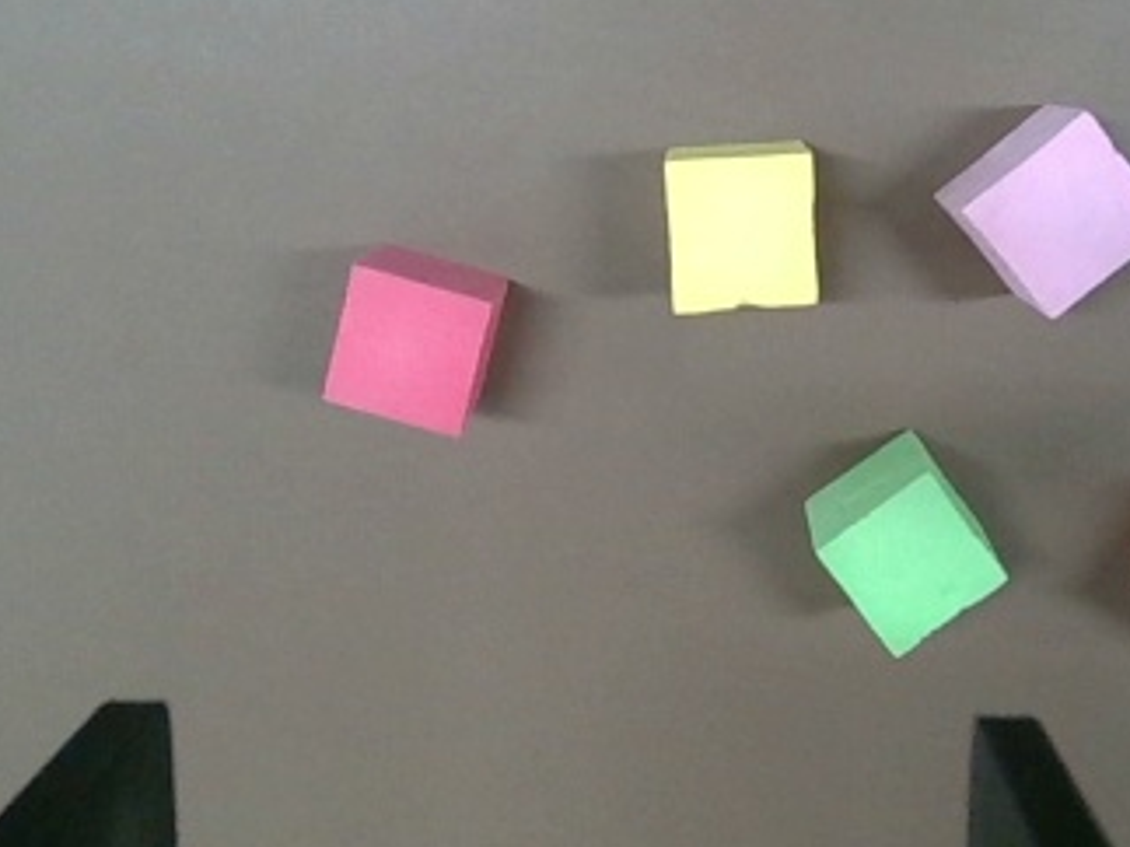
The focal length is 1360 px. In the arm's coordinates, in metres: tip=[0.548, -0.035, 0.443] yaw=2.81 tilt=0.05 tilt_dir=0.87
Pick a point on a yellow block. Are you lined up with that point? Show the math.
Yellow block: pixel (743, 225)
Where the gripper would land: (655, 275)
Error right in the picture ≈ 0.037 m
Error up in the picture ≈ 0.029 m
Picture right, in the arm's axes = (cos(yaw), sin(yaw)) = (cos(2.81), sin(2.81)) = (-0.946, 0.326)
Picture up, in the arm's axes = (-sin(yaw), cos(yaw)) = (-0.326, -0.946)
Move = error right * picture right + error up * picture up = 0.037 * (-0.946, 0.326) + 0.029 * (-0.326, -0.946) = (-0.044, -0.015) m
Goal = tip + move = (0.548, -0.035) + (-0.044, -0.015) = (0.504, -0.050) m
Length of the move = sqrt((-0.044)^2 + (-0.015)^2) = 0.046 m
Lined up (within 0.02 m)? 0.046 >= 0.02, so no
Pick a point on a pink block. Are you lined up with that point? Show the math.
Pink block: pixel (418, 327)
Where the gripper would land: (655, 275)
Error right in the picture ≈ -0.095 m
Error up in the picture ≈ -0.012 m
Picture right, in the arm's axes = (cos(yaw), sin(yaw)) = (cos(2.81), sin(2.81)) = (-0.946, 0.326)
Picture up, in the arm's axes = (-sin(yaw), cos(yaw)) = (-0.326, -0.946)
Move = error right * picture right + error up * picture up = -0.095 * (-0.946, 0.326) + (-0.012) * (-0.326, -0.946) = (0.094, -0.020) m
Goal = tip + move = (0.548, -0.035) + (0.094, -0.020) = (0.642, -0.055) m
Length of the move = sqrt(0.094^2 + (-0.020)^2) = 0.096 m
Lined up (within 0.02 m)? 0.096 >= 0.02, so no
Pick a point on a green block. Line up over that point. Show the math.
Green block: pixel (900, 540)
Where the gripper would land: (655, 275)
Error right in the picture ≈ 0.102 m
Error up in the picture ≈ -0.106 m
Picture right, in the arm's axes = (cos(yaw), sin(yaw)) = (cos(2.81), sin(2.81)) = (-0.946, 0.326)
Picture up, in the arm's axes = (-sin(yaw), cos(yaw)) = (-0.326, -0.946)
Move = error right * picture right + error up * picture up = 0.102 * (-0.946, 0.326) + (-0.106) * (-0.326, -0.946) = (-0.062, 0.134) m
Goal = tip + move = (0.548, -0.035) + (-0.062, 0.134) = (0.486, 0.099) m
Length of the move = sqrt((-0.062)^2 + 0.134^2) = 0.148 m
Lined up to begin with (within 0.02 m)? 0.148 >= 0.02, so no
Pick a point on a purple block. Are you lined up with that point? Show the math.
Purple block: pixel (1054, 208)
Where the gripper would land: (655, 275)
Error right in the picture ≈ 0.162 m
Error up in the picture ≈ 0.034 m
Picture right, in the arm's axes = (cos(yaw), sin(yaw)) = (cos(2.81), sin(2.81)) = (-0.946, 0.326)
Picture up, in the arm's axes = (-sin(yaw), cos(yaw)) = (-0.326, -0.946)
Move = error right * picture right + error up * picture up = 0.162 * (-0.946, 0.326) + 0.034 * (-0.326, -0.946) = (-0.164, 0.021) m
Goal = tip + move = (0.548, -0.035) + (-0.164, 0.021) = (0.384, -0.014) m
Length of the move = sqrt((-0.164)^2 + 0.021^2) = 0.165 m
Lined up (within 0.02 m)? 0.165 >= 0.02, so no
